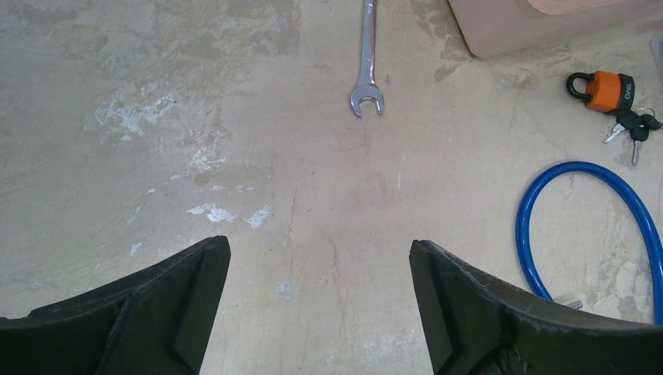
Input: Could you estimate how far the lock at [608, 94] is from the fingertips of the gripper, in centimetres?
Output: 40.8
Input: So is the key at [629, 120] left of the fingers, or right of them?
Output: right
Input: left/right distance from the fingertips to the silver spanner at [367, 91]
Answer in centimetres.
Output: 3.9 right
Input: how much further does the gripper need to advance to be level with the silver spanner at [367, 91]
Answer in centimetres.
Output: 22.1
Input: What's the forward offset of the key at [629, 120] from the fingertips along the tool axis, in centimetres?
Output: 23.9
